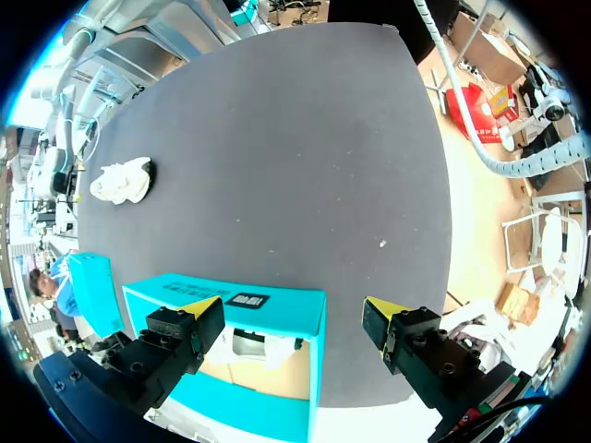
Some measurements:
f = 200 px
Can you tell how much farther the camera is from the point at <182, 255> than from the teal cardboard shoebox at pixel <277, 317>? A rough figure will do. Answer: 16 cm
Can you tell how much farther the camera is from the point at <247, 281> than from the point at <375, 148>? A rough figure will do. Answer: 5 cm
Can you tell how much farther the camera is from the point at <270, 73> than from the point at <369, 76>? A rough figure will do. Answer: 4 cm
